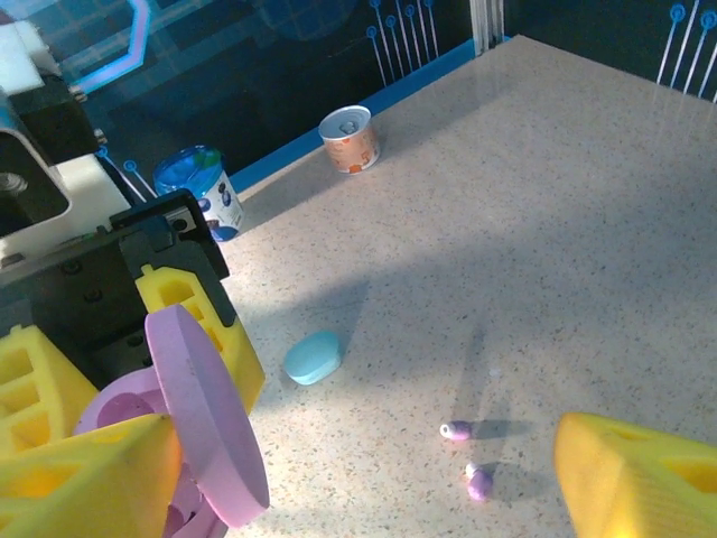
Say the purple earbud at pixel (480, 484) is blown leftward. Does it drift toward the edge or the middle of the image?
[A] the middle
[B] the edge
[A]
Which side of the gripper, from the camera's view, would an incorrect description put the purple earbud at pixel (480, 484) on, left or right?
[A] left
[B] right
[A]
